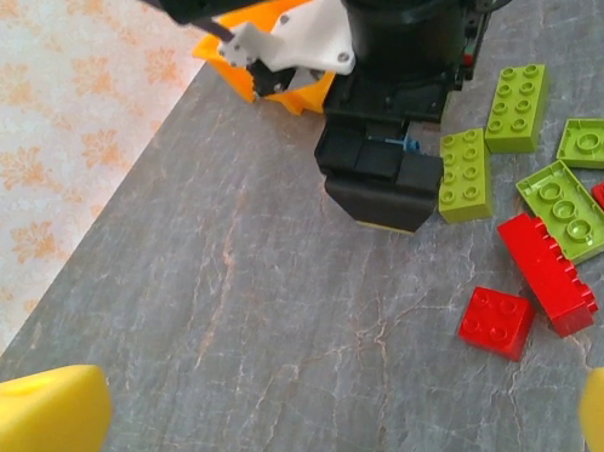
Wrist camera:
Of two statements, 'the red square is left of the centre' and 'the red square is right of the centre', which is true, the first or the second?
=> the second
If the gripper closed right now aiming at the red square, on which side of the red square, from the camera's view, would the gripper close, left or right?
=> left
